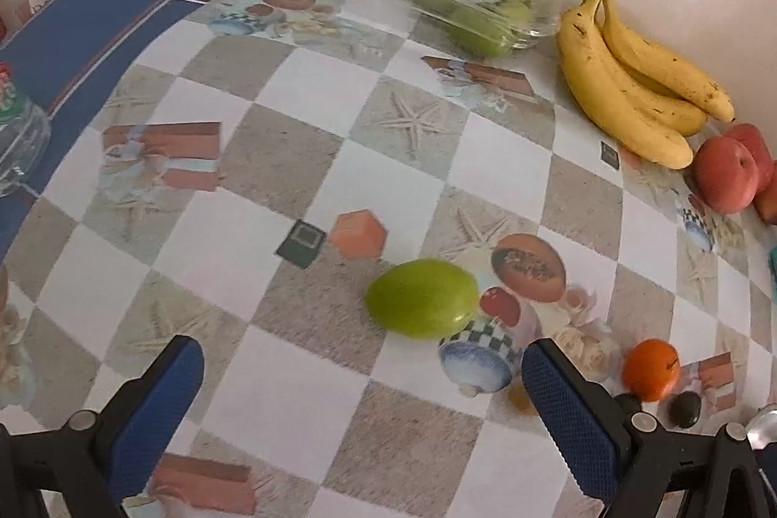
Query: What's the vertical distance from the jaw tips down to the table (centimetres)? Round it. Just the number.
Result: 6
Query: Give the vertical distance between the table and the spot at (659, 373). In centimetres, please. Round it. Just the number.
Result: 3
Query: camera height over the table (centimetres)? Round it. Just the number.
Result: 20
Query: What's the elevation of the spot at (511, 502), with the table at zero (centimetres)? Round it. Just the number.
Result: 0
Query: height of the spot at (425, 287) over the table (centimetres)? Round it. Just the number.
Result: 3
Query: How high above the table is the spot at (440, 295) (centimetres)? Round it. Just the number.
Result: 3
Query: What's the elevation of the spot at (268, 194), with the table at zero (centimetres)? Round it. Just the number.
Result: 0
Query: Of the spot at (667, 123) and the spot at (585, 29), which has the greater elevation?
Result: spot at (585, 29)
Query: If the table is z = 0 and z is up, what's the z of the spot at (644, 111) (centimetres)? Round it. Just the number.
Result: 3
